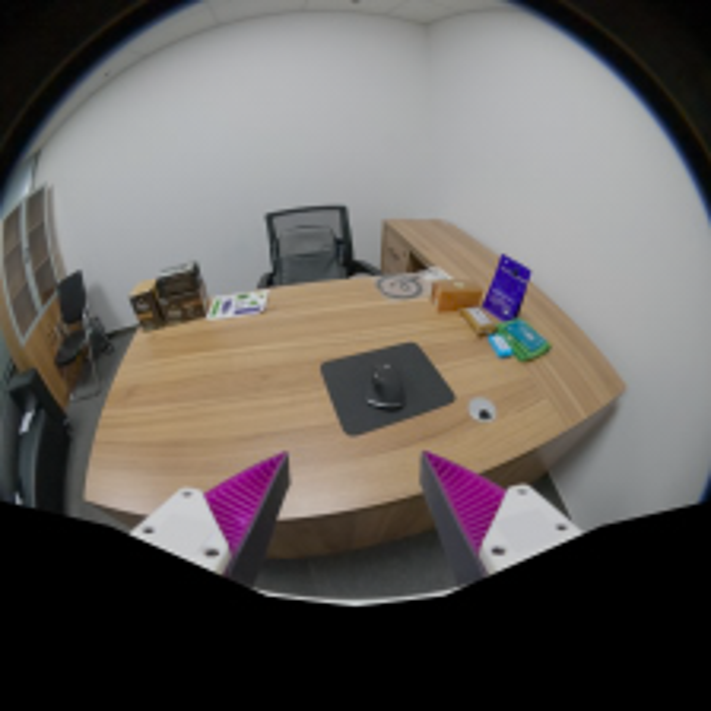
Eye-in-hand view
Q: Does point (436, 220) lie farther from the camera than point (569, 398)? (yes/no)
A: yes
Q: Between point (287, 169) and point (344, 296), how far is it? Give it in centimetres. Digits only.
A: 128.3
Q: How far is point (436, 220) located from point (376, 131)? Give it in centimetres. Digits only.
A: 77.5
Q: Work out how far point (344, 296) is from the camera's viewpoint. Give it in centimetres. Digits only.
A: 88.0
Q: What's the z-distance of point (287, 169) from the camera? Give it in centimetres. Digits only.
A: 150.4
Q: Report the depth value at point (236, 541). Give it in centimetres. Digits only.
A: 7.4
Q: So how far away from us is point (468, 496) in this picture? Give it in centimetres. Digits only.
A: 10.5
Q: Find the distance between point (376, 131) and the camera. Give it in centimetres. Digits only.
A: 142.8
